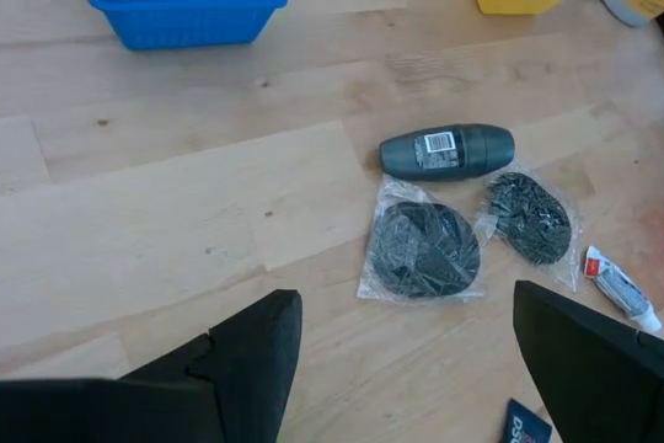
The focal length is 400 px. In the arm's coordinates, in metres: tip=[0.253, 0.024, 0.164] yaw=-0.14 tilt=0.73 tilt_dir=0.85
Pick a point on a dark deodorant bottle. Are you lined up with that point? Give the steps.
Dark deodorant bottle: pixel (456, 151)
Going straight down, the gripper lands at: (267, 312)
Error right in the image ≈ 0.132 m
Error up in the image ≈ 0.123 m
Image right, in the arm's axes = (cos(yaw), sin(yaw)) = (cos(-0.14), sin(-0.14)) = (0.990, -0.140)
Image up, in the arm's axes = (-sin(yaw), cos(yaw)) = (0.140, 0.990)
Move = error right × image right + error up × image up = 0.132 × (0.990, -0.140) + 0.123 × (0.140, 0.990) = (0.148, 0.103) m
New position = tip + move = (0.253, 0.024) + (0.148, 0.103) = (0.401, 0.127) m
Length of the move = √(0.148² + 0.103²) = 0.180 m
Lined up (within 0.02 m)? 0.180 ≥ 0.02, so no
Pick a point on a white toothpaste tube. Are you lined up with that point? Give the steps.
White toothpaste tube: pixel (615, 283)
Going straight down, the gripper lands at: (267, 312)
Error right in the image ≈ 0.321 m
Error up in the image ≈ 0.028 m
Image right, in the arm's axes = (cos(yaw), sin(yaw)) = (cos(-0.14), sin(-0.14)) = (0.990, -0.140)
Image up, in the arm's axes = (-sin(yaw), cos(yaw)) = (0.140, 0.990)
Move = error right × image right + error up × image up = 0.321 × (0.990, -0.140) + 0.028 × (0.140, 0.990) = (0.322, -0.017) m
New position = tip + move = (0.253, 0.024) + (0.322, -0.017) = (0.575, 0.007) m
Length of the move = √(0.322² + (-0.017)²) = 0.322 m
Lined up (within 0.02 m)? 0.322 ≥ 0.02, so no
